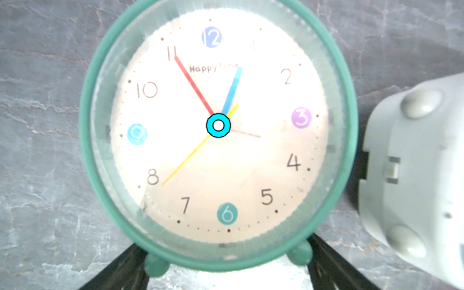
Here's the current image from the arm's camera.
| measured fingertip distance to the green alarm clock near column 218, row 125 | 2.4 inches |
